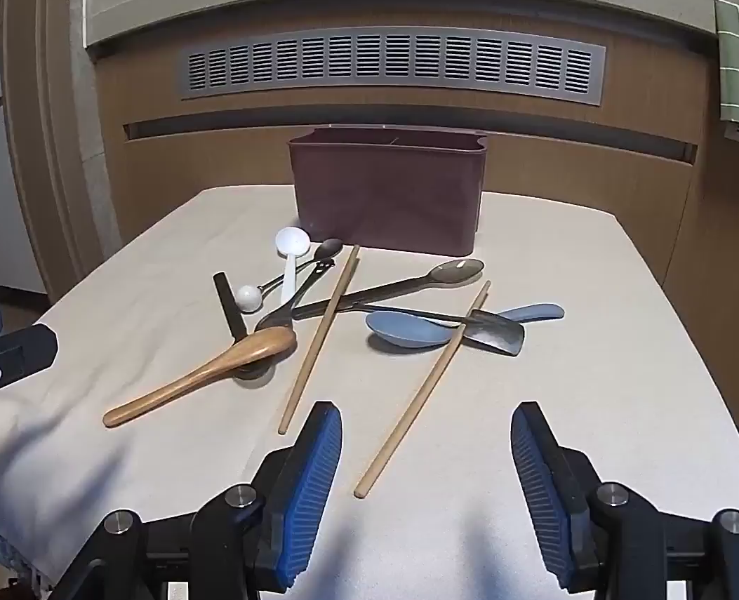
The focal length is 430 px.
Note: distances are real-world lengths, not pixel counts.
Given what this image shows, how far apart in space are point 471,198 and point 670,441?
26.0cm

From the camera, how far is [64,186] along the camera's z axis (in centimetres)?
56.2

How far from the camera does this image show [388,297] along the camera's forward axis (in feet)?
1.14

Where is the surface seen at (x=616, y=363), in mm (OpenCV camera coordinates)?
(170, 45, 262)

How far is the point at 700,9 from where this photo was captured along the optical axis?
314 mm

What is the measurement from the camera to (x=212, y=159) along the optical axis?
0.61 metres

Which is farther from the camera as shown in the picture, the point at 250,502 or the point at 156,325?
the point at 156,325

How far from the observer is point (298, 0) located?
464 mm

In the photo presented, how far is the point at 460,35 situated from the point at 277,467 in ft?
1.71

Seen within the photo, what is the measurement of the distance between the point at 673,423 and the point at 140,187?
799mm

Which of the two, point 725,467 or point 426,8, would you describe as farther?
point 426,8

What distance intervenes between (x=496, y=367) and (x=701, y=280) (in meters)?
0.49

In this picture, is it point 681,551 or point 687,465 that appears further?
point 687,465

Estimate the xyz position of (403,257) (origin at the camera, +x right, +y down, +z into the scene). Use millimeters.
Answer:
(32, -40, 406)

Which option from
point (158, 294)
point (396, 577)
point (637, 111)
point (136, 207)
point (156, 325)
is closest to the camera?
point (396, 577)

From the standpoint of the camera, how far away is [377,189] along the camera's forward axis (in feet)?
1.27

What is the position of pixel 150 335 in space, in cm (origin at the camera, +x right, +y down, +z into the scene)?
(-17.7, 2.8, 31.5)

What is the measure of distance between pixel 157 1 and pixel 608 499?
72.3 centimetres

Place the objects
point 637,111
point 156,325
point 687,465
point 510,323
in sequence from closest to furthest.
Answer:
point 687,465, point 510,323, point 156,325, point 637,111

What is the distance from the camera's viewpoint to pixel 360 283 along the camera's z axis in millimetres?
369

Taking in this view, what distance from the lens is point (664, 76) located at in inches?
15.59

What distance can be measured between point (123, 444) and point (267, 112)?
19.22 inches

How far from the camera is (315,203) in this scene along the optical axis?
0.42 m
